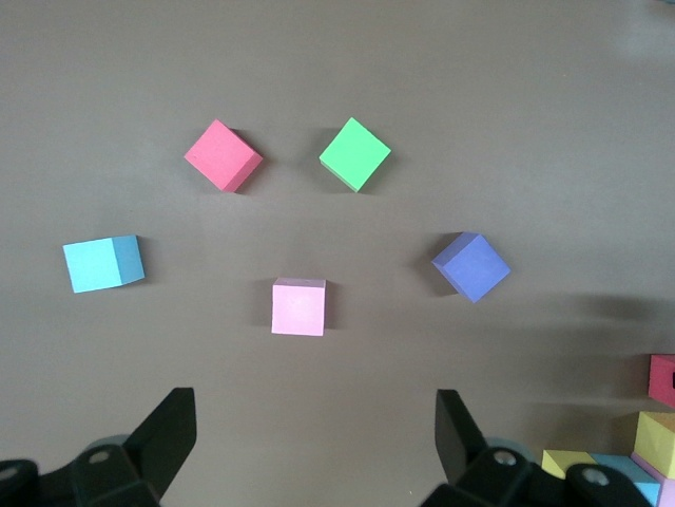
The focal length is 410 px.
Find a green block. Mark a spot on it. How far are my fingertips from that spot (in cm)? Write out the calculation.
Where the fingertips would meet: at (315, 412), depth ≈ 16.4 cm
Green block: at (355, 153), depth ≈ 47.3 cm
Ahead = object depth - fingertip depth = 47.3 - 16.4 = 30.9 cm
Right of the fingertips ≈ 2.8 cm
Down from the fingertips ≈ -18.3 cm
Distance = √(ahead² + right² + down²) = √(30.9² + 2.8² + (-18.3)²) = 36.0 cm
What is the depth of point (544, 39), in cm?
51.9
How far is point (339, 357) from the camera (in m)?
0.56
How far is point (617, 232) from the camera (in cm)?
54.9
